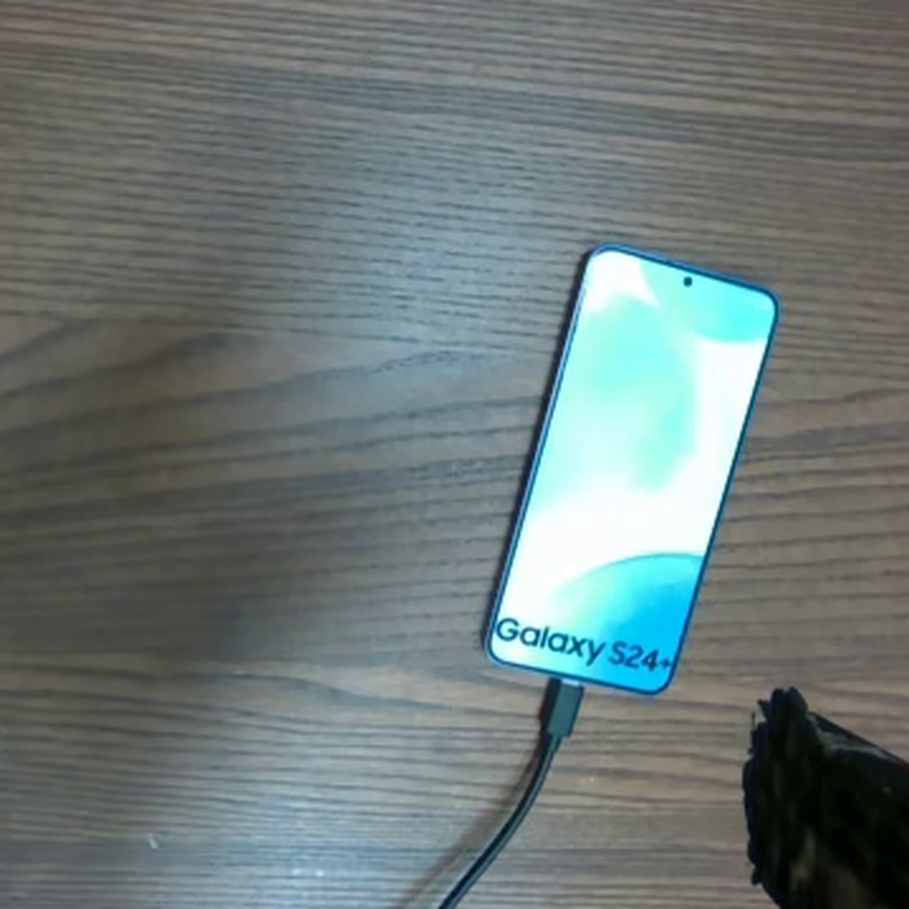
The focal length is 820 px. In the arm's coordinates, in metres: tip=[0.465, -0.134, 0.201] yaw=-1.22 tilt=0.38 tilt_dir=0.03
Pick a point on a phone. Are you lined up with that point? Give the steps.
Phone: at (670, 326)
Spot straight below the gripper: (301, 493)
Gap right in the image ≈ 0.133 m
Gap up in the image ≈ 0.061 m
Image right, in the arm's axes = (cos(yaw), sin(yaw)) = (cos(-1.22), sin(-1.22)) = (0.344, -0.939)
Image up, in the arm's axes = (-sin(yaw), cos(yaw)) = (0.939, 0.344)
Move = gap right × image right + gap up × image up = 0.133 × (0.344, -0.939) + 0.061 × (0.939, 0.344) = (0.103, -0.104) m
Target = tip + move = (0.465, -0.134) + (0.103, -0.104) = (0.568, -0.238) m
Distance to move = √(0.103² + (-0.104)²) = 0.146 m
Lined up (within 0.02 m)? 0.146 ≥ 0.02, so no
